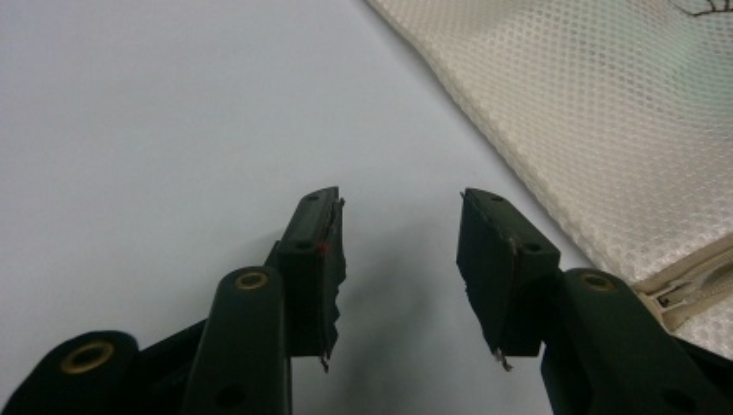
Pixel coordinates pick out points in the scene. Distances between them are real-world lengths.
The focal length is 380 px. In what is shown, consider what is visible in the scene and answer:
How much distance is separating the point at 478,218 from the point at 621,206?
3.32 inches

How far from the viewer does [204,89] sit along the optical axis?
0.167 m

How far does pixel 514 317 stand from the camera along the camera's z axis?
74 mm

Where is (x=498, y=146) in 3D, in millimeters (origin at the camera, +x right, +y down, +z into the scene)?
(53, -25, 151)

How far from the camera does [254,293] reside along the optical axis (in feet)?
0.218

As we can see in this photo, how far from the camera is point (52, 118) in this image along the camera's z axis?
0.155 m

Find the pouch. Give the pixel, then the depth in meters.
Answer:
[623, 130], 0.156 meters

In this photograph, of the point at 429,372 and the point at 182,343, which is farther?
the point at 429,372

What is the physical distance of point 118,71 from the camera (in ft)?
0.559

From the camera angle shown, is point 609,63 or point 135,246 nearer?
point 135,246

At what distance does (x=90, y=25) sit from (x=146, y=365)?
200 millimetres

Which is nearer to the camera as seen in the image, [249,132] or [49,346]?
[49,346]

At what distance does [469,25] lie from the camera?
174mm

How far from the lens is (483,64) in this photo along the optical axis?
6.54 inches

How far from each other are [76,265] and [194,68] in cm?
9.9

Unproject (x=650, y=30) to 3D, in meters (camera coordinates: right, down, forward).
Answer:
(0.132, -0.083, 0.174)

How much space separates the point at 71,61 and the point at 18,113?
3.4 cm

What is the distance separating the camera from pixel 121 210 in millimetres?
135
